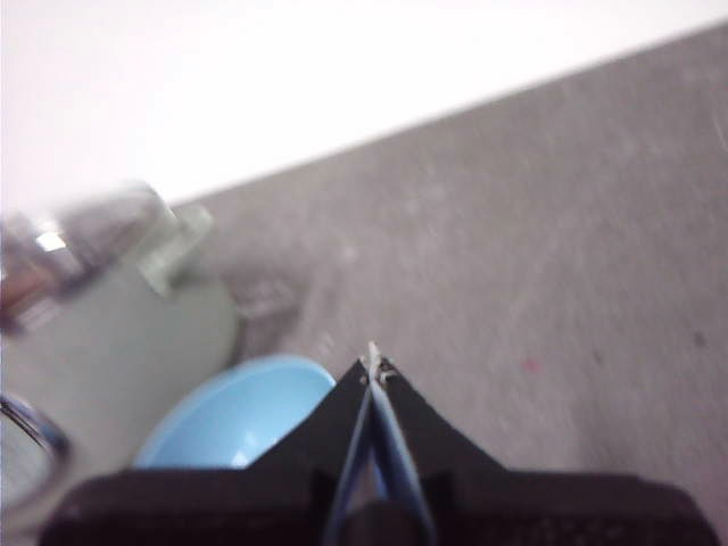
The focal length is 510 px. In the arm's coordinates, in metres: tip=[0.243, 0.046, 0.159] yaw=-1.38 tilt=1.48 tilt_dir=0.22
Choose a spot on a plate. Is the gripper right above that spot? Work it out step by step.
Plate: at (232, 414)
Going straight down, the gripper lands: below the image
Offset right in the image ≈ -0.122 m
Offset up in the image ≈ 0.132 m
Image right, in the arm's axes = (cos(yaw), sin(yaw)) = (cos(-1.38), sin(-1.38)) = (0.190, -0.982)
Image up, in the arm's axes = (-sin(yaw), cos(yaw)) = (0.982, 0.190)
Move = offset right × image right + offset up × image up = -0.122 × (0.190, -0.982) + 0.132 × (0.982, 0.190) = (0.106, 0.145) m
New position = tip + move = (0.243, 0.046) + (0.106, 0.145) = (0.349, 0.191) m
Distance to move = √(0.106² + 0.145²) = 0.180 m
Lined up (within 0.02 m)? 0.180 ≥ 0.02, so no
